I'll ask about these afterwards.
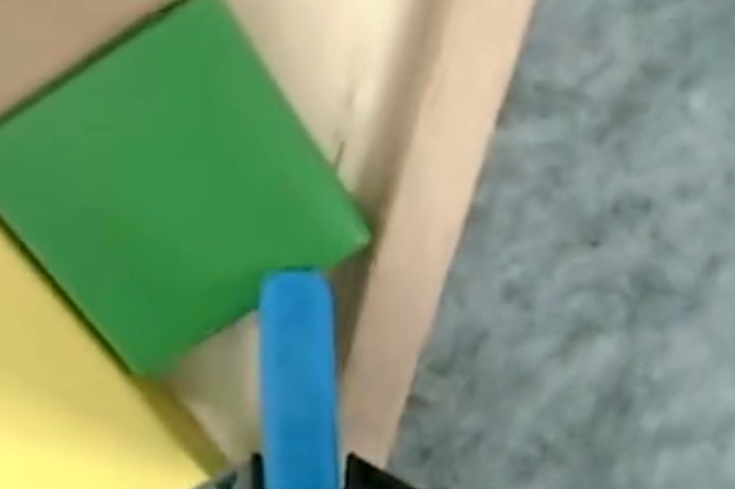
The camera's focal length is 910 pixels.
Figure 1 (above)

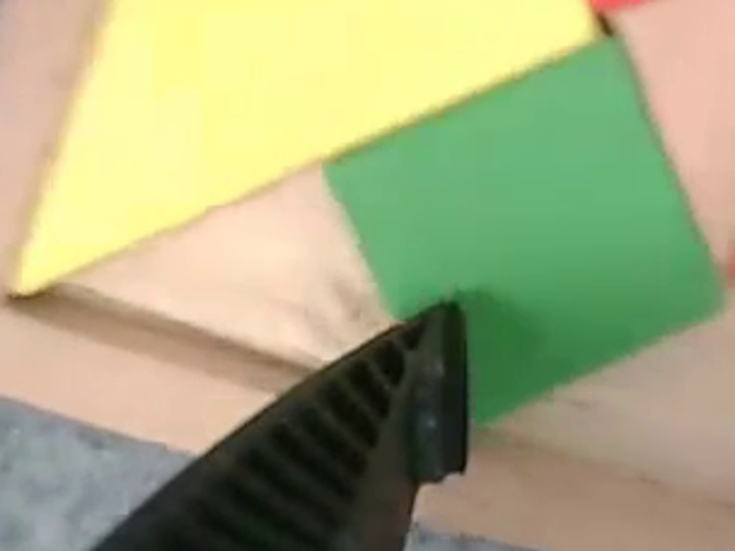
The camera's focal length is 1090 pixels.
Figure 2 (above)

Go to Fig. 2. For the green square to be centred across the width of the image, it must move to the left.
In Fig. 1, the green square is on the left.
